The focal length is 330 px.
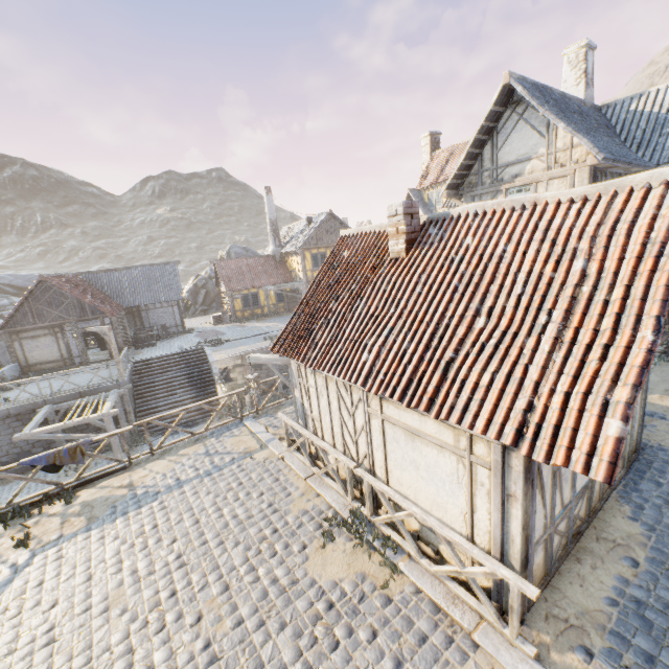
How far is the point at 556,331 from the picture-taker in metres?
4.42

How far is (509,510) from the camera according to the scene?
14.8 feet

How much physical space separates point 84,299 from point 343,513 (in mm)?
21633

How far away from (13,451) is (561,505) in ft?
73.1

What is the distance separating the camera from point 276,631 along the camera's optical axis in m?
5.11

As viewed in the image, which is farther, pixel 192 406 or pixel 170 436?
pixel 170 436

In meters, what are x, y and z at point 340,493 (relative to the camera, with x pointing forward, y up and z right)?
(7.59, -3.62, 0.13)

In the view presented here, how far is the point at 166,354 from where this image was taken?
22.3 metres

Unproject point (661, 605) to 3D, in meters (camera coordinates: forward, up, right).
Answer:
(4.87, -3.95, 4.75)

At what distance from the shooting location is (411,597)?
17.6 ft

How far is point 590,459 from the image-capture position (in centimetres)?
351

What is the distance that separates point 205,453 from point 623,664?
9654mm

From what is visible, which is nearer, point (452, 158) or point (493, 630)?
point (493, 630)

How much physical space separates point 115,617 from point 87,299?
20500 millimetres

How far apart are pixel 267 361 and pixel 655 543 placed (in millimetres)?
8640

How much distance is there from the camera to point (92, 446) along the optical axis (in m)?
17.4

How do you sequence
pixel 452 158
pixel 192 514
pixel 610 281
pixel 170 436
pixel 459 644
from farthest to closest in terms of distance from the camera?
pixel 452 158 → pixel 170 436 → pixel 192 514 → pixel 459 644 → pixel 610 281

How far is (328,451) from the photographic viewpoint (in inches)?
298

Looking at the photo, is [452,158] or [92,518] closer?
[92,518]

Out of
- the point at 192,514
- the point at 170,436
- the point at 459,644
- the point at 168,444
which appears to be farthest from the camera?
the point at 170,436

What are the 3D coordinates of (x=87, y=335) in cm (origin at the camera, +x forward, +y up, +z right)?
(2662, -4, -1968)

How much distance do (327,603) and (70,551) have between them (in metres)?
5.71

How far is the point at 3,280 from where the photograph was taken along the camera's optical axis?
3459 centimetres
